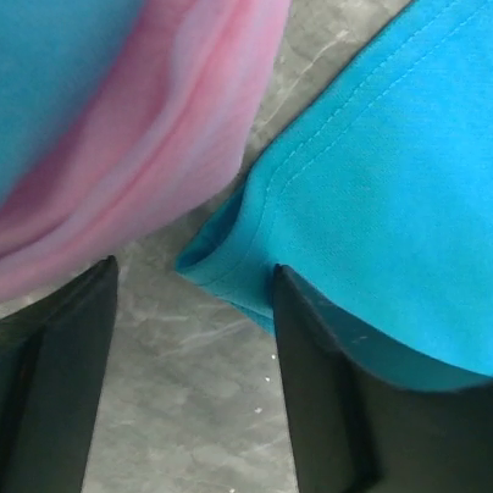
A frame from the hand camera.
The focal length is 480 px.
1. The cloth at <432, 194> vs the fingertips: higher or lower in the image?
higher
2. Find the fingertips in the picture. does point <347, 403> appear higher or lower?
lower
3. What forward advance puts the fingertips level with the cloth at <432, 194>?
about 1.4 inches
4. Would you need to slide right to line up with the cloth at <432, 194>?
yes
